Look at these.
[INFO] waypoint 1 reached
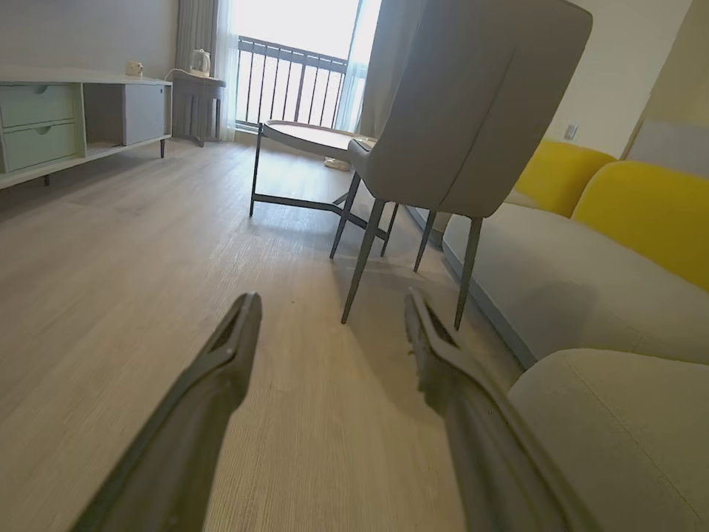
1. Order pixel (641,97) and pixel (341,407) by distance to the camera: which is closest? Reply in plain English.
For pixel (641,97) versus pixel (341,407), closer to the camera is pixel (341,407).
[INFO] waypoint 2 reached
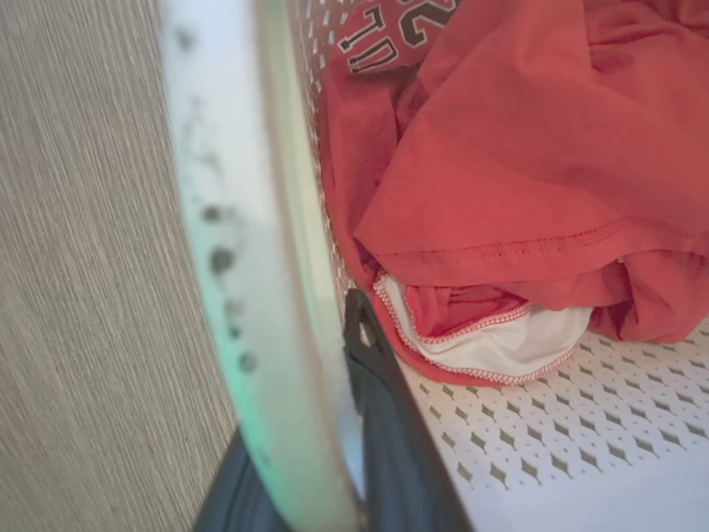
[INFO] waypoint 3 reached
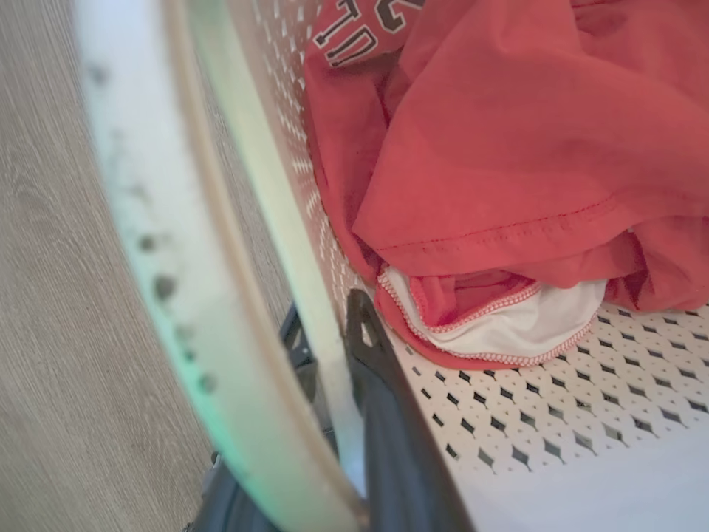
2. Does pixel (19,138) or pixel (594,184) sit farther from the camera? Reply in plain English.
Of pixel (19,138) and pixel (594,184), the one with the larger depth is pixel (19,138).
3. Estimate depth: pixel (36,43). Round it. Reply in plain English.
The estimated depth of pixel (36,43) from the camera is 0.3 m.
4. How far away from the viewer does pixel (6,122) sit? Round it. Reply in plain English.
Pixel (6,122) has a depth from the camera of 0.3 m.
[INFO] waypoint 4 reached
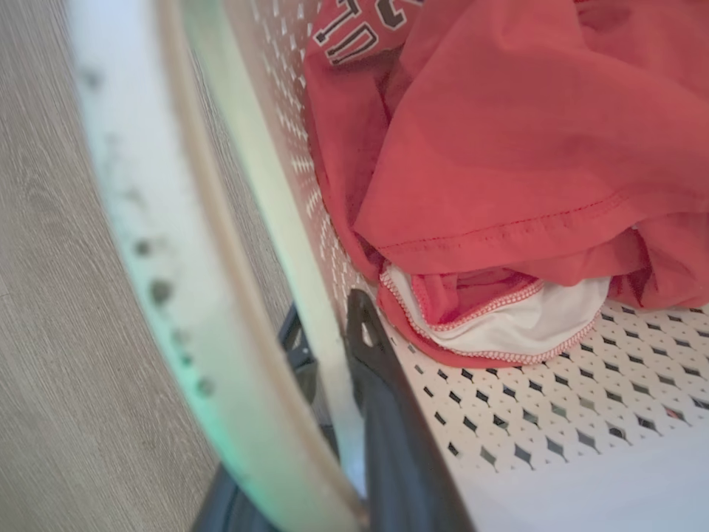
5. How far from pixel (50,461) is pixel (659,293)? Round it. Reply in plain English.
Measured in 3D, the distance from pixel (659,293) to pixel (50,461) is 0.6 m.
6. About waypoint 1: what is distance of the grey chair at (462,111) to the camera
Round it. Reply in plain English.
The distance between the lens and the grey chair at (462,111) is 0.9 m.
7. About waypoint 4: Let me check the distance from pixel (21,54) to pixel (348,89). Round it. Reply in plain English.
The segment joining pixel (21,54) and pixel (348,89) has a length of 0.4 m.
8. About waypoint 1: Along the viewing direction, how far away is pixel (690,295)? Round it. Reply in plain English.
Pixel (690,295) is at a depth of 1.0 m.
